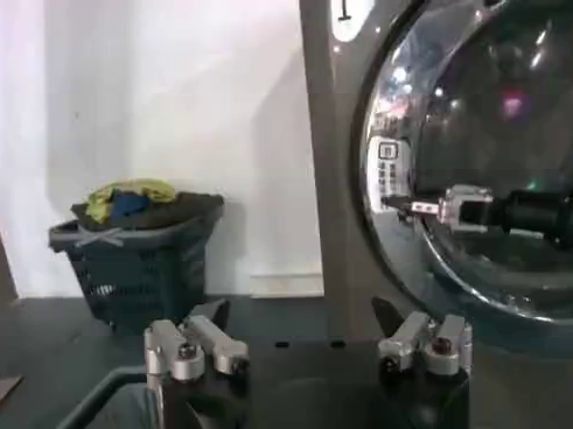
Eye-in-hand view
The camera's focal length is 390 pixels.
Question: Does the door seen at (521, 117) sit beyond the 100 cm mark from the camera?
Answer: no

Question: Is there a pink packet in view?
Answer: no

